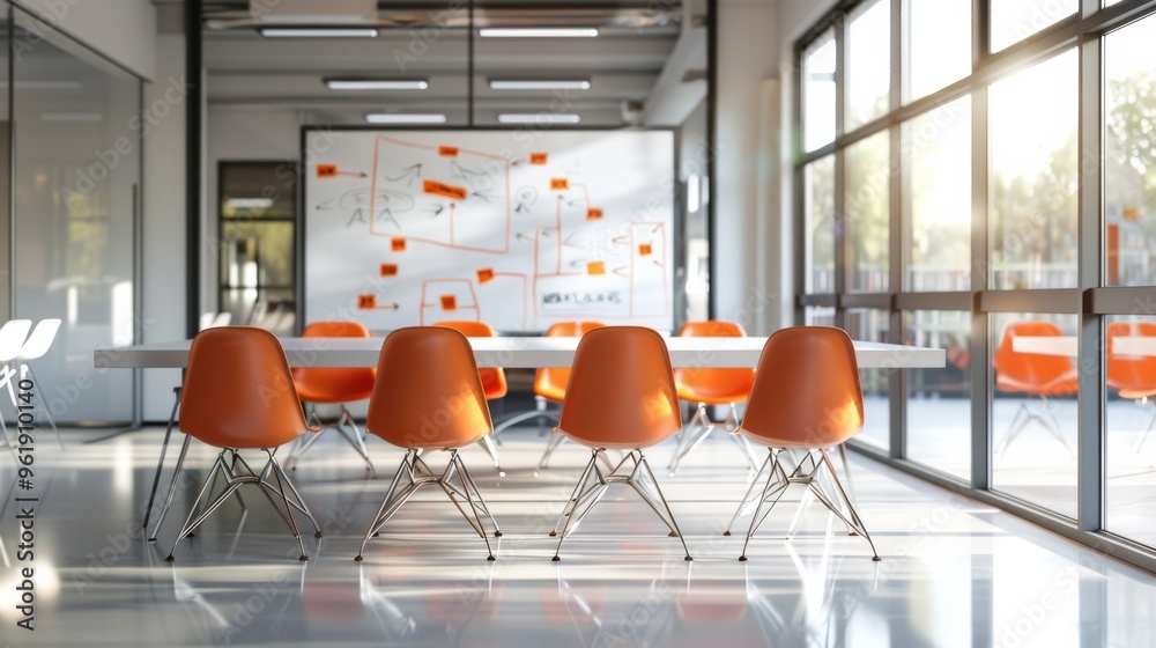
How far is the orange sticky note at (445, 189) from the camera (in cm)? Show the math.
Edges: (422, 185), (467, 194)
Real span ≈ 33.7 cm
Apparent span = √((467 − 422)² + (194 − 185)²) = 46 px
Focal length ≈ 940 px
Depth = focal length × real span ÷ apparent span = 940 × 33.7 ÷ 46 = 688.7 cm
